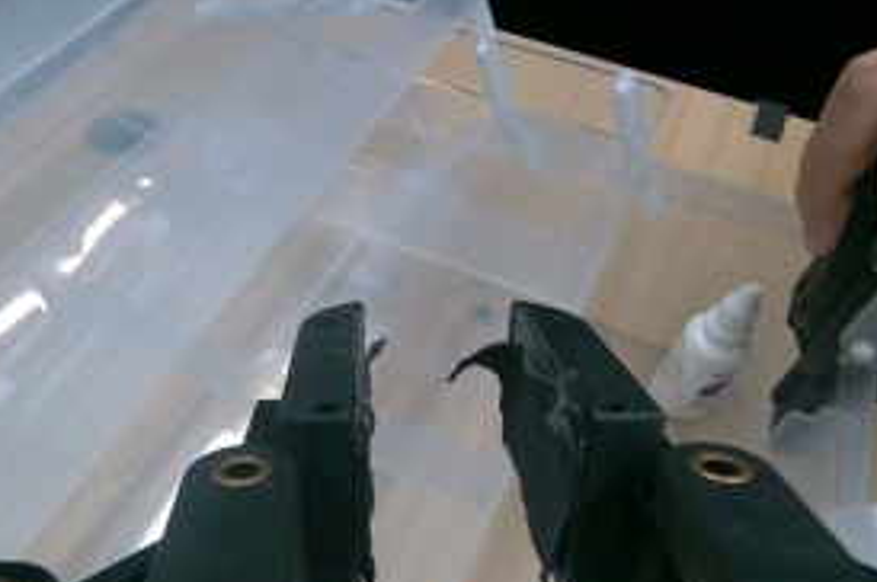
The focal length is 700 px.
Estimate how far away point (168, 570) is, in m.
0.061
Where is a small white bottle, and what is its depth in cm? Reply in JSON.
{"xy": [708, 350], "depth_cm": 31.0}
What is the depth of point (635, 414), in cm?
8.0
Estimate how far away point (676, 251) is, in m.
0.422
